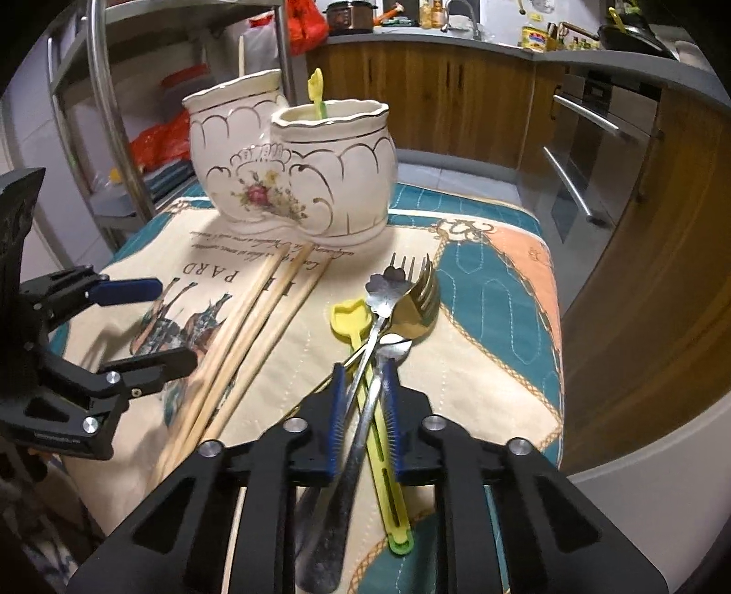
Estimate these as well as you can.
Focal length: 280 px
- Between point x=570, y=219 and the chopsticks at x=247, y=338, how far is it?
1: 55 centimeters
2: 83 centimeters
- 2
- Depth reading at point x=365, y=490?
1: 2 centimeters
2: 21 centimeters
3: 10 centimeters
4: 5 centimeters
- 3
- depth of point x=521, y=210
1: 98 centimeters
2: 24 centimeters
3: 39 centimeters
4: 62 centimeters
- 2
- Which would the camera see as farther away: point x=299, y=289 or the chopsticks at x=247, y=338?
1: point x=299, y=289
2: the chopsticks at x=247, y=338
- 1
